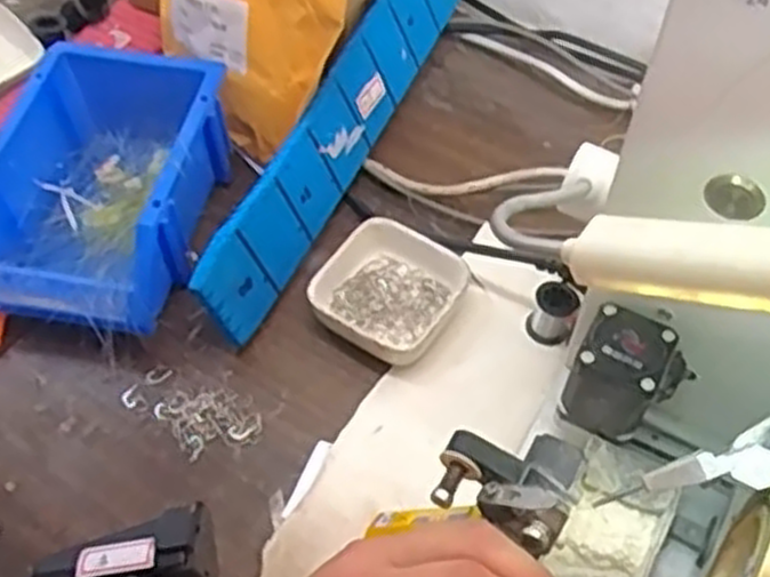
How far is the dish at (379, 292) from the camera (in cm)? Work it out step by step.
Edge pixels: (329, 258), (446, 326)
Actual size: about 8.8 cm
Size in the image = sqrt((446 - 329)^2 + (326 - 258)^2) = 135 px
Focal length: about 890 px
Depth = focal length * actual size / size in the image = 890 * 8.8 / 135 = 58.0 cm
